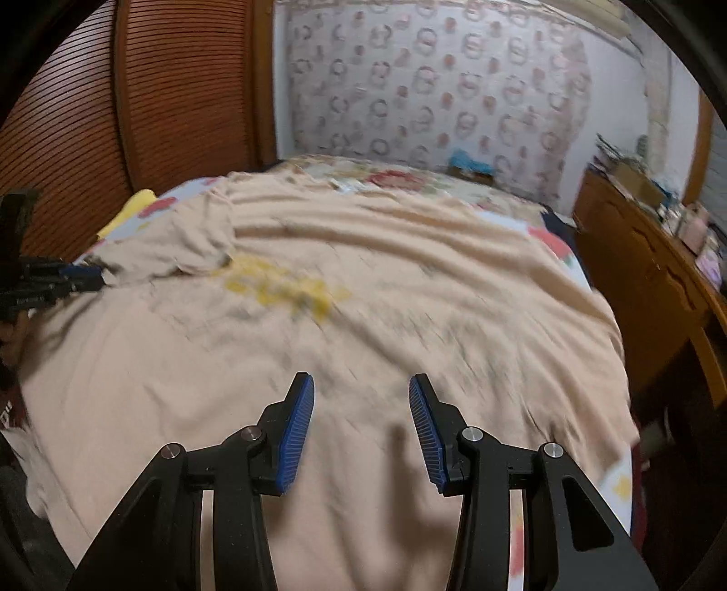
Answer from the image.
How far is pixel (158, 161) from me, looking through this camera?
~0.72 m

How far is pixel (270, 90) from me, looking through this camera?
~1.58 m

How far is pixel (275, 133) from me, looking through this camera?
~1.91 m

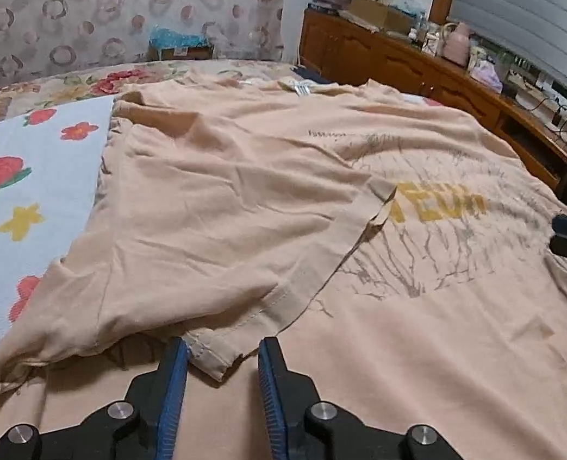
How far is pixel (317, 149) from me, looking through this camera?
~0.25 m

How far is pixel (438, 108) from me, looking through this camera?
~0.41 m

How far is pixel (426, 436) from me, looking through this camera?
~0.07 m

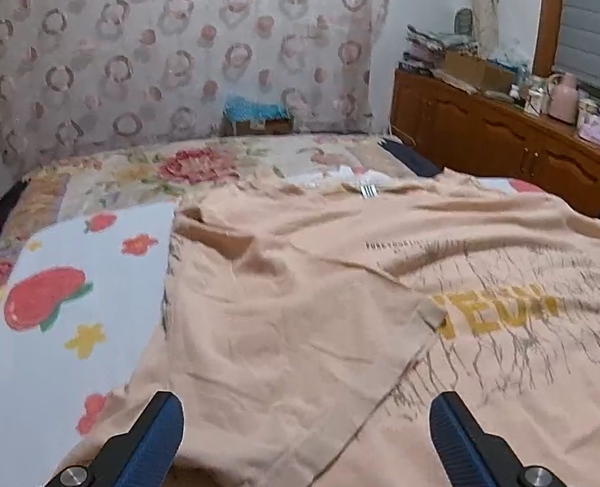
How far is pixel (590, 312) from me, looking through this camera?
~0.27 m

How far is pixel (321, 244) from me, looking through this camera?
~0.32 m

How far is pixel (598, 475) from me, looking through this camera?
~0.14 m

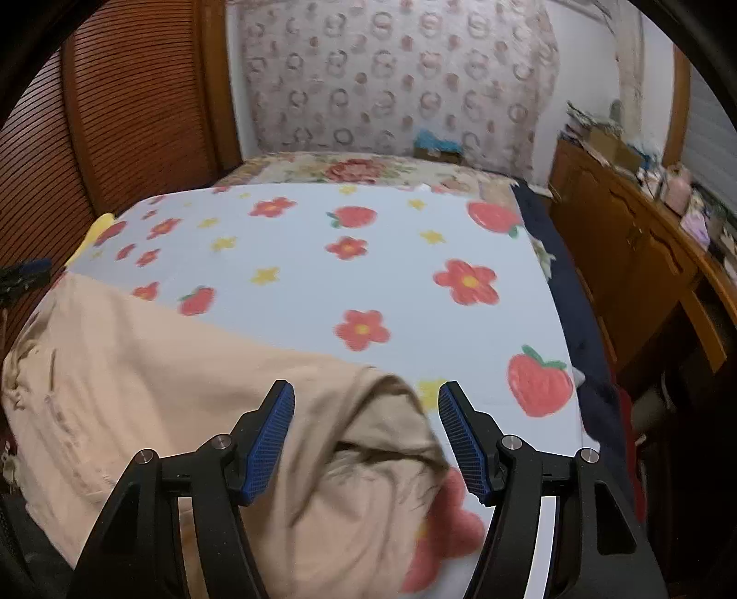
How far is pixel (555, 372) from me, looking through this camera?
~0.15 m

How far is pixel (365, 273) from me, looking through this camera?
~0.21 m

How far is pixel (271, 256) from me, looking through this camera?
~0.23 m

